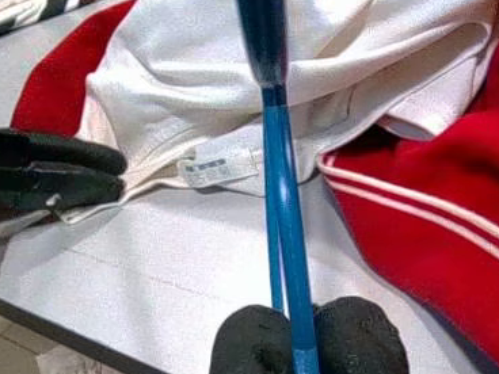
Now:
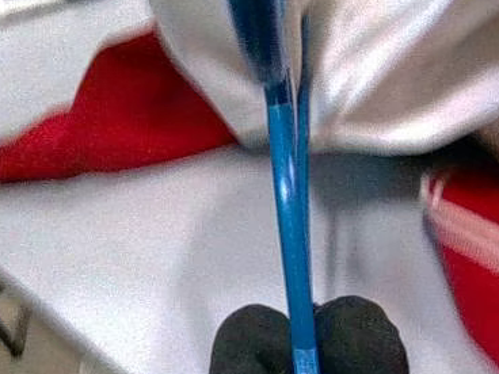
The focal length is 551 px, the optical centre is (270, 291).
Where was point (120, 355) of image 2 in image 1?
[86, 331]
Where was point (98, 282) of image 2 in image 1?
[54, 279]
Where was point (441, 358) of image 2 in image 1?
[350, 284]
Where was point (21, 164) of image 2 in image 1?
out of view
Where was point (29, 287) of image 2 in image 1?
out of view
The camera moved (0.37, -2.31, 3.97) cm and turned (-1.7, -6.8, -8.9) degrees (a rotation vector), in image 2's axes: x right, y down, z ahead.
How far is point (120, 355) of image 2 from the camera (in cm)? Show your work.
In image 1: (86, 331)
Lens distortion: small
With the camera's turn undone = (86, 331) rotated by (1.7, 6.8, 8.9) degrees = (154, 291)
Parallax in y = 291 - 355 = -64 px
Pixels from centre = 291 - 291 = 0 px
Depth = (focal length * move down - pixels from centre * move ahead) / parallax = (551 * (-2.31) - 0 * 3.97) / (-64) = (-1272.81 - 0) / (-64) = -1272.81 / (-64) = 19.9 cm
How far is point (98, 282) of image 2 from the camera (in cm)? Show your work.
In image 1: (54, 279)
Lens distortion: small
With the camera's turn undone = (54, 279) rotated by (1.7, 6.8, 8.9) degrees = (131, 236)
Parallax in y = 236 - 282 = -46 px
Pixels from centre = 236 - 291 = -55 px
Depth = (focal length * move down - pixels from centre * move ahead) / parallax = (551 * (-2.31) - (-55) * 3.97) / (-46) = (-1272.81 - (-218.35)) / (-46) = -1054.46 / (-46) = 22.9 cm
